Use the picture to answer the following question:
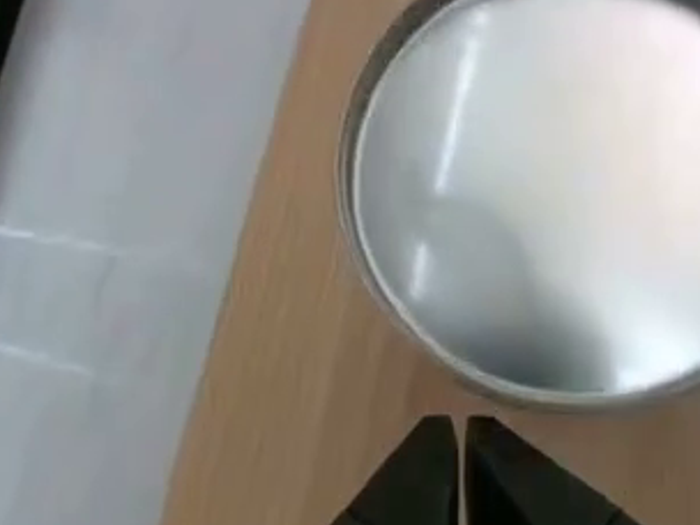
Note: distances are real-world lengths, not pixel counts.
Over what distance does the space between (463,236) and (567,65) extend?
36 millimetres

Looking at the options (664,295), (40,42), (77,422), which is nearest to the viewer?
(664,295)

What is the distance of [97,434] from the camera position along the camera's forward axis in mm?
254

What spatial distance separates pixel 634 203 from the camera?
0.128 meters

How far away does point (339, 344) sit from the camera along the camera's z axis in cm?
19.9

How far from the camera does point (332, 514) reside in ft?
0.625

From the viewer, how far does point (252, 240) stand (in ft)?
0.682

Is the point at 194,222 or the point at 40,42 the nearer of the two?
the point at 194,222

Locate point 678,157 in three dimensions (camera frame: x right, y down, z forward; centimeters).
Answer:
(5.7, -1.8, 12.8)

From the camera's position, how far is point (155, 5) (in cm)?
27.8

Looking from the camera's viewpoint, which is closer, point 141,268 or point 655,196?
point 655,196

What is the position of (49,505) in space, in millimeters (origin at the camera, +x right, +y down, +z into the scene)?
(-102, 83, 253)

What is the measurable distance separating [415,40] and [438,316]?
0.050m

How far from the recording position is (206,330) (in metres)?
0.253

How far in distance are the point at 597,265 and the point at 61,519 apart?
8.12 inches

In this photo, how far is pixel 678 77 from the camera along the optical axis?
0.427 feet

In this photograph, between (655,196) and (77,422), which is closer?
(655,196)

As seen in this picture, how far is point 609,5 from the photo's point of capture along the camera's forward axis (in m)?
0.134

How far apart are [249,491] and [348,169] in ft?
0.335

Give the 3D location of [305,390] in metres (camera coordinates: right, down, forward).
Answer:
(-0.012, 0.034, 0.198)

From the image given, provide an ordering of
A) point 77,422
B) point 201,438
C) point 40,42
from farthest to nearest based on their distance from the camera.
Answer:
point 40,42
point 77,422
point 201,438
